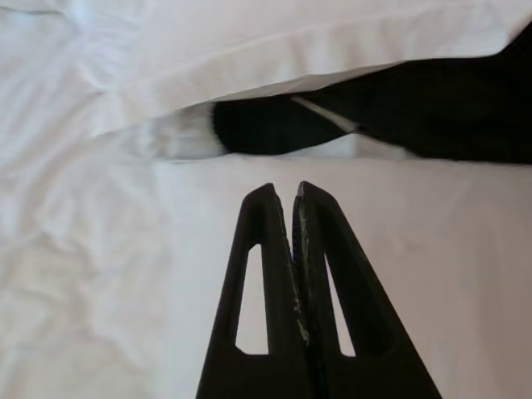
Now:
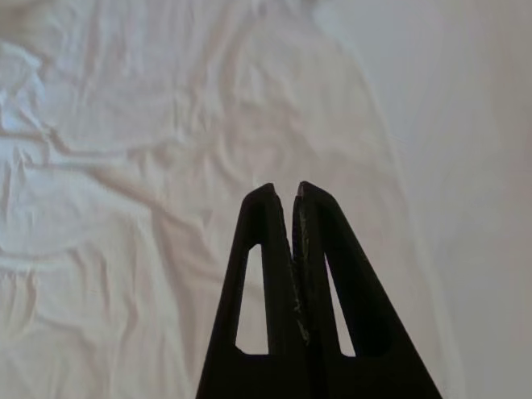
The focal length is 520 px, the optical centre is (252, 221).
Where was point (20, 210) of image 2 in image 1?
out of view
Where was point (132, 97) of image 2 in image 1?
out of view
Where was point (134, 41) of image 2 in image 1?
out of view
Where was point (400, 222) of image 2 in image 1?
out of view
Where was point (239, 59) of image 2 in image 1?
[61, 178]
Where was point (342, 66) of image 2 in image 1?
[162, 239]
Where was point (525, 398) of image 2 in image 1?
out of view
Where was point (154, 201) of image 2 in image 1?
out of view
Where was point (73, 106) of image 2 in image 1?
out of view
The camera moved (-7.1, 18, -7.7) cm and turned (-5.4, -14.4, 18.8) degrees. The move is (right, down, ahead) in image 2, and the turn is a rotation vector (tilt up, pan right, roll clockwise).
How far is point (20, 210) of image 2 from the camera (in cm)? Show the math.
In image 1: out of view, so can't triangulate
Depth by eye ≈ 87.8 cm
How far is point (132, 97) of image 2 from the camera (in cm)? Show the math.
In image 1: out of view, so can't triangulate
Depth by eye ≈ 85.9 cm
